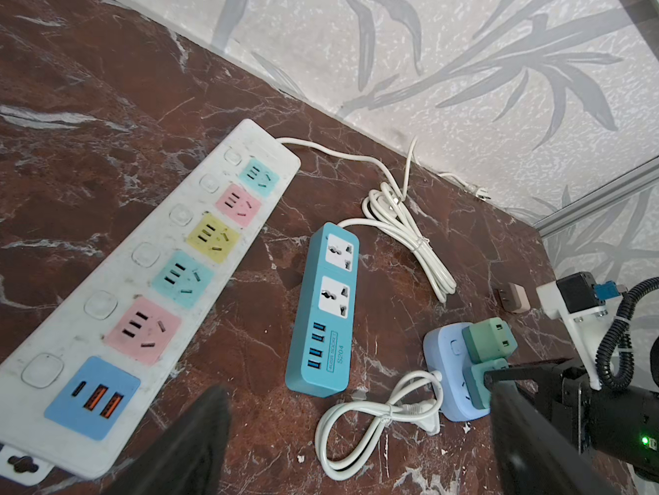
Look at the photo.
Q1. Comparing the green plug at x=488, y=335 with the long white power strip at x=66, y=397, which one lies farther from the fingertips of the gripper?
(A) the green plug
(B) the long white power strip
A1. (A) the green plug

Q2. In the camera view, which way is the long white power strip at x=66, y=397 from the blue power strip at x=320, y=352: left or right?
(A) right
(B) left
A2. (B) left

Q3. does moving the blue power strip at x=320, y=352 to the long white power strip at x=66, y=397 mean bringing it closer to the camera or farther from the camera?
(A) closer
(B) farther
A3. (A) closer

